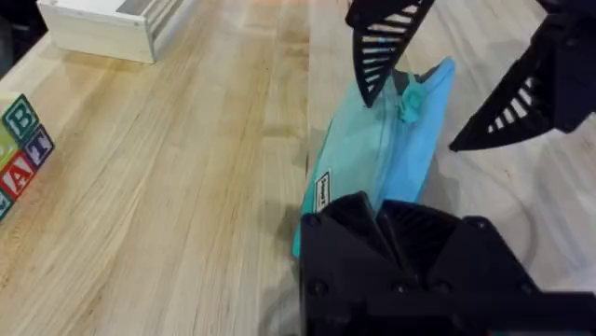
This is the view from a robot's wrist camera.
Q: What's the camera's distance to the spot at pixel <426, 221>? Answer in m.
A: 0.142 metres
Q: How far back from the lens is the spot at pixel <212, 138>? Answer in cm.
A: 33.3 centimetres
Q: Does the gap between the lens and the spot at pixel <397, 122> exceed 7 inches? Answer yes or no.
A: Yes
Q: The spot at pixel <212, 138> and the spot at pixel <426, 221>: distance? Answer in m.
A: 0.241 metres
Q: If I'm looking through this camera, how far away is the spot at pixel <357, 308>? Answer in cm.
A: 9.5 centimetres
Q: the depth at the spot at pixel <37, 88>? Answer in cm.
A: 34.8 centimetres
